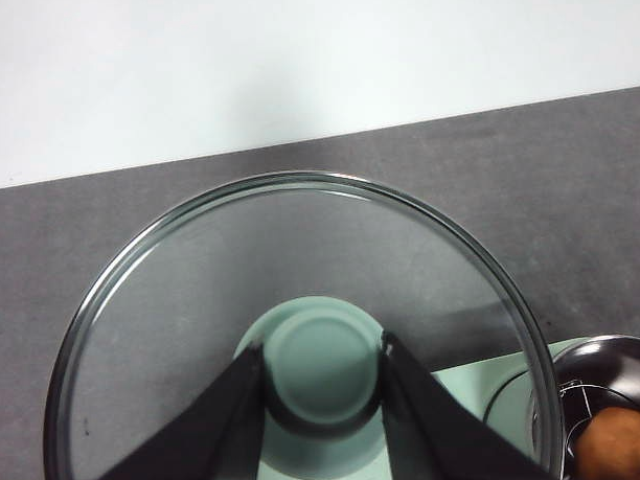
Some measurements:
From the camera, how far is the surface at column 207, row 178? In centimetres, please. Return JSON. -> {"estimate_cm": 56.2}
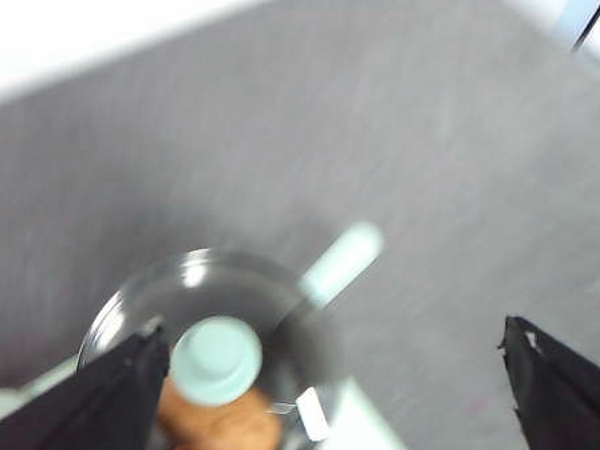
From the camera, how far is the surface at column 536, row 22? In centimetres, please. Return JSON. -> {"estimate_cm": 79.3}
